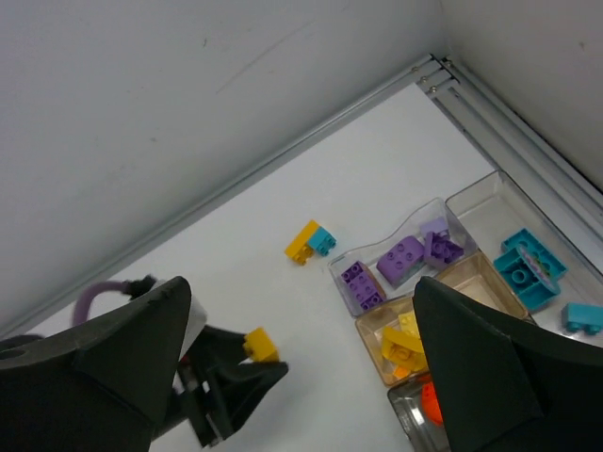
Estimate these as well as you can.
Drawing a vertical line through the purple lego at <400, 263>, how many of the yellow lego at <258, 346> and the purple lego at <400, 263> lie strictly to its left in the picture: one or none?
one

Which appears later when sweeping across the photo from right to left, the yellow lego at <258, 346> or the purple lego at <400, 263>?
the yellow lego

